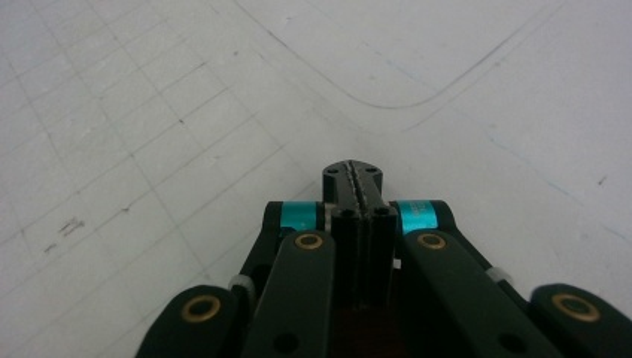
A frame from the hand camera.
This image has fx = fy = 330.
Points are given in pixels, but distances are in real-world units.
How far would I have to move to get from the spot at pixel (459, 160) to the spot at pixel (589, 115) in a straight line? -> 50 mm
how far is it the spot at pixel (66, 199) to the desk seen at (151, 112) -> 46 mm
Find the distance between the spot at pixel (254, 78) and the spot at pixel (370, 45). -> 51 mm
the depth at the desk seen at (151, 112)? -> 135 mm
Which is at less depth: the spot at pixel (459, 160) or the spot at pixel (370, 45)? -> The spot at pixel (459, 160)
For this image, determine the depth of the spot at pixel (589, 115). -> 114 mm
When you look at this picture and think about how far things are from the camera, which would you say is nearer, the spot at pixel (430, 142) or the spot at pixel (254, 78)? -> The spot at pixel (430, 142)
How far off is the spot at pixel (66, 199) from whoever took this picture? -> 123 mm
